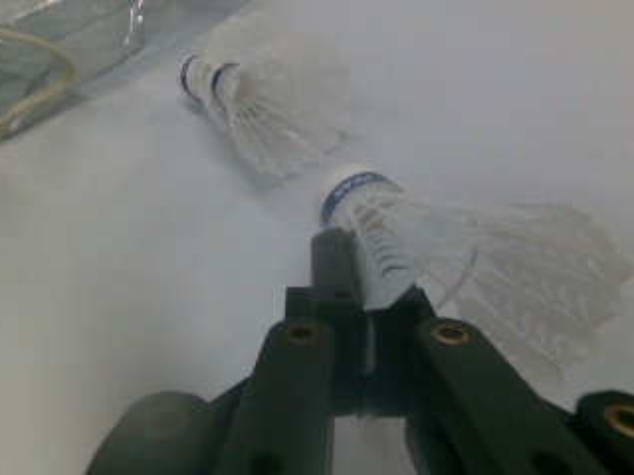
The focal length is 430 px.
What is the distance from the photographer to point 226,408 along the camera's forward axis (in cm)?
6.3

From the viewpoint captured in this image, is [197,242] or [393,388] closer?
[393,388]

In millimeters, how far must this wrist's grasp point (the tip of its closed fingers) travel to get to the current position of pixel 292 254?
69

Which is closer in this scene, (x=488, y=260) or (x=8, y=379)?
(x=488, y=260)

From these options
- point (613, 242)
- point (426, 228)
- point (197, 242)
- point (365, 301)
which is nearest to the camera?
point (365, 301)

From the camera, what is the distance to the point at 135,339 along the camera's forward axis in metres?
0.166

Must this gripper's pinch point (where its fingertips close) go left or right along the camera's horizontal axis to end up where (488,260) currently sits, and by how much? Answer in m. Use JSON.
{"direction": "right", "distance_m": 0.039}

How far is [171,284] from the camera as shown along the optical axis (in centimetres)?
18.0

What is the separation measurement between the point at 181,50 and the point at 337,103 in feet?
0.491

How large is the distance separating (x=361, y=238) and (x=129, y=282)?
119 millimetres

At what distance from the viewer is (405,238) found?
0.110 metres

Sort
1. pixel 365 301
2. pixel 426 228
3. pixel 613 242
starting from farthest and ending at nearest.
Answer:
pixel 613 242 > pixel 426 228 > pixel 365 301

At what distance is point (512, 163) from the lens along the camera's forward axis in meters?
0.192

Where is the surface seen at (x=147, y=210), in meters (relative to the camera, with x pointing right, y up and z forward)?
(-0.083, 0.013, 0.210)

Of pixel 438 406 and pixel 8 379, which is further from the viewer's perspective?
pixel 8 379

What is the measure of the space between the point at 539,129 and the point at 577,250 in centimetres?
11.1

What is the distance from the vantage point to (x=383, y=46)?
26.8 cm

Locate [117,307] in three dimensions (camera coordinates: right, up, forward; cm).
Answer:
(-8.2, -2.9, 17.7)

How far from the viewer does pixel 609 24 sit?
0.243 metres

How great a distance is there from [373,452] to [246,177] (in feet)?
0.451

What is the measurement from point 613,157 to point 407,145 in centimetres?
8.8

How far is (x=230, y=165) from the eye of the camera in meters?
0.222

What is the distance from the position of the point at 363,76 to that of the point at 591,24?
5.22 inches

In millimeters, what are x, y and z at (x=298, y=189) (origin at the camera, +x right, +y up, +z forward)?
(-9, 23, 203)

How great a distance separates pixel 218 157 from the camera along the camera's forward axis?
0.227 m

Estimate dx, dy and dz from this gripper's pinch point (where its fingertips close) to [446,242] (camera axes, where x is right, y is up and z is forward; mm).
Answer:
(27, 5, 1)

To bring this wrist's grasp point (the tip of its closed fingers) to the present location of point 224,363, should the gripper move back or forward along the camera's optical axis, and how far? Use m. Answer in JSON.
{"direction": "forward", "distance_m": 0.041}
